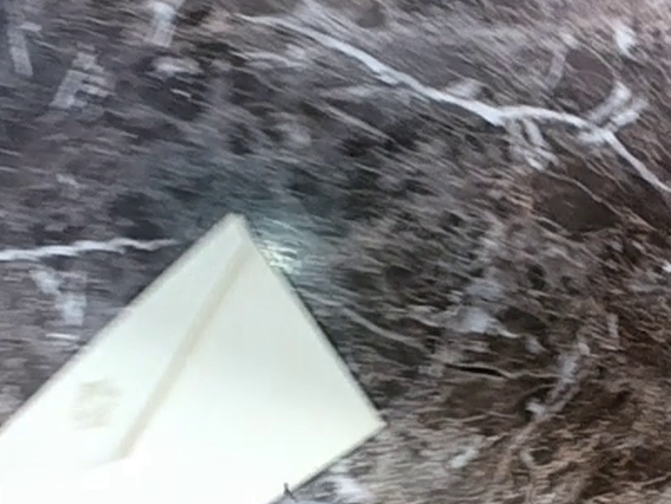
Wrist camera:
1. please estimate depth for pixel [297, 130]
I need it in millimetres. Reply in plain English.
251 mm, roughly.
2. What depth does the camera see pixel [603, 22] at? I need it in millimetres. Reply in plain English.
That's 219 mm.
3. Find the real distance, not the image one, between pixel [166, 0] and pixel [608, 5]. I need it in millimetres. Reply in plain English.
About 232 mm apart.
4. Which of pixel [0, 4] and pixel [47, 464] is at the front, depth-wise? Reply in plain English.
Pixel [47, 464].
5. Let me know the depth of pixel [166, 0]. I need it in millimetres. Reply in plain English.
Pixel [166, 0] sits about 299 mm away.
